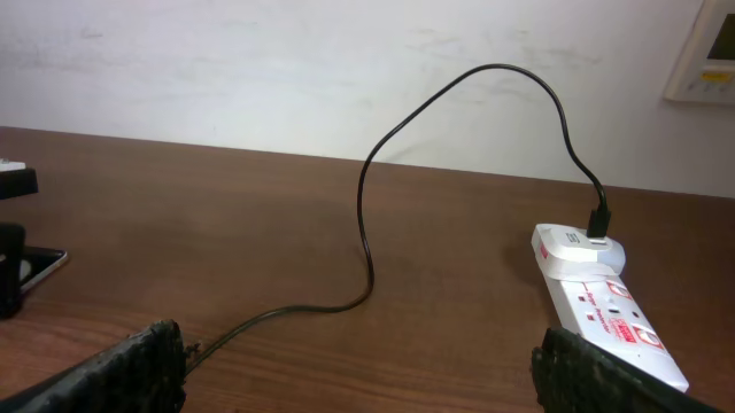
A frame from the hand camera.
> In a left-right flipped copy of this picture, which side would the socket at (x=597, y=299) be on relative to the charger at (x=366, y=230), left or right?
Left
> If the two vertical halves of the frame changed places, would the socket at (x=597, y=299) be found to the right of the centre line?
No
